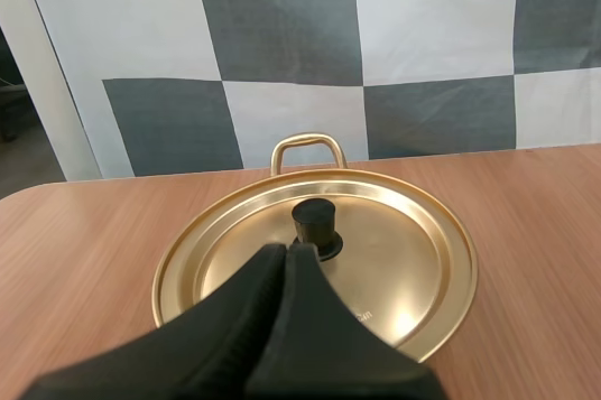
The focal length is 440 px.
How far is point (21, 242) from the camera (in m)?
0.389
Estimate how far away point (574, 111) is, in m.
0.455
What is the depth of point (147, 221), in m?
0.402
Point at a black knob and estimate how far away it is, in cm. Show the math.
Location: (315, 228)
Opposite edges: (297, 234), (334, 225)
Span in the image = sqrt((334 - 297)^2 + (234 - 225)^2) = 38 px
Actual span ≈ 2.0 cm
Distance from the camera = focal length * actual span / span in the image = 440 * 2.0 / 38 = 23.2 cm
